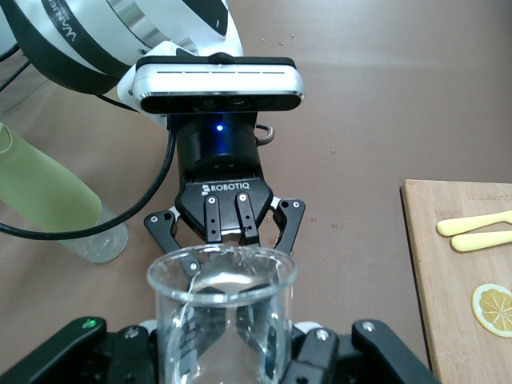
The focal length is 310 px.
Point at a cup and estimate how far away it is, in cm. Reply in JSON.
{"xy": [225, 295], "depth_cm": 10.5}
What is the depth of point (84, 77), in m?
0.260
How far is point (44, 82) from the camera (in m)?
0.658
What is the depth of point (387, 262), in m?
0.413
